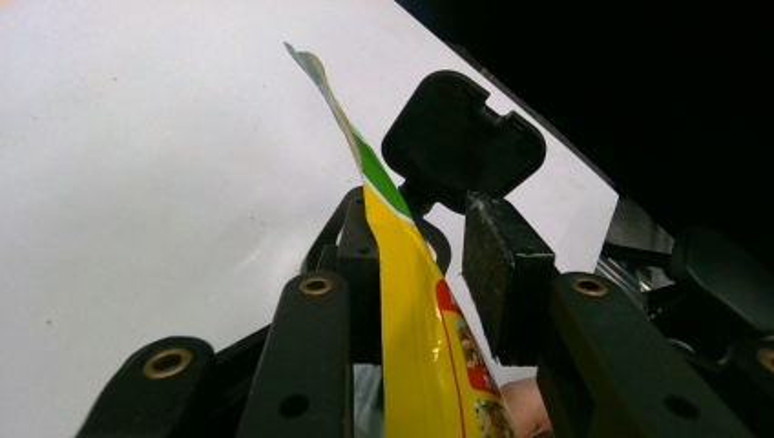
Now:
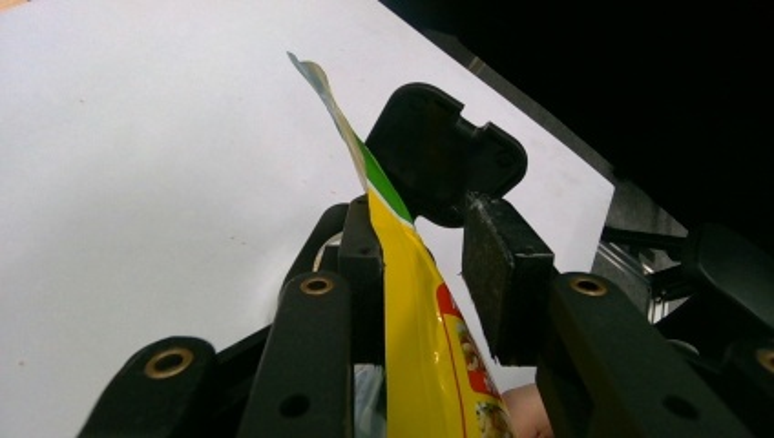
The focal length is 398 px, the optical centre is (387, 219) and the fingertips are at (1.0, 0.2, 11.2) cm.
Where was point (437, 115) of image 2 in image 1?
[463, 103]
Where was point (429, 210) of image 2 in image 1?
[448, 198]
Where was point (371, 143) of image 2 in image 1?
[395, 129]
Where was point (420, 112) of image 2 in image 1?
[447, 99]
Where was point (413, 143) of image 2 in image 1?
[438, 129]
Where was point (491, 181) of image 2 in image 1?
[509, 169]
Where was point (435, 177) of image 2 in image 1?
[453, 165]
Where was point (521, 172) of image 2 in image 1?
[539, 161]
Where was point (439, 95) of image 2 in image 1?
[466, 83]
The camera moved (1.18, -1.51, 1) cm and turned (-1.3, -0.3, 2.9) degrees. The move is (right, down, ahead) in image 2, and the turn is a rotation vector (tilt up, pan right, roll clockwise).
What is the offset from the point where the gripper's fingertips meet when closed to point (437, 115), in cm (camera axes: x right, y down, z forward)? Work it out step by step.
Match in image 1: (463, 103)
Lens distortion: small
Without the rotation = (463, 103) rotated by (1.3, 0.3, -2.9) degrees = (459, 89)
Disparity in y = 89 − 115 = -26 px
Pixels from centre = 89 − 219 = -130 px
Depth = (focal length × move down − pixels from centre × move ahead) / disparity = (398 × (-1.51) − (-130) × 1) / (-26) = (-600.98 − (-130)) / (-26) = -470.98 / (-26) = 18.1 cm
Right of the camera = (x − centre x) × depth / focal length = (437 − 387) × 18.1 / 398 = 2.3 cm
Down from the camera = (y − centre y) × depth / focal length = (115 − 219) × 18.1 / 398 = -4.7 cm
Offset = (right, down, depth) − fingertips = (2.3, -4.7, 18.1) − (1.0, 0.2, 11.2) = (1.3, -4.9, 6.9) cm
Between the fingers? no
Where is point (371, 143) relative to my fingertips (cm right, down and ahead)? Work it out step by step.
Match in image 1: (395, 129)
Lens distortion: small
Without the rotation = (395, 129) rotated by (1.3, 0.3, -2.9) degrees = (392, 119)
Disparity in y = 119 − 143 = -24 px
Pixels from centre = 119 − 219 = -100 px
Depth = (focal length × move down − pixels from centre × move ahead) / disparity = (398 × (-1.51) − (-100) × 1) / (-24) = (-600.98 − (-100)) / (-24) = -500.98 / (-24) = 20.9 cm
Right of the camera = (x − centre x) × depth / focal length = (371 − 387) × 20.9 / 398 = -0.8 cm
Down from the camera = (y − centre y) × depth / focal length = (143 − 219) × 20.9 / 398 = -4.0 cm
Offset = (right, down, depth) − fingertips = (-0.8, -4.0, 20.9) − (1.0, 0.2, 11.2) = (-1.8, -4.2, 9.7) cm
Between the fingers? no
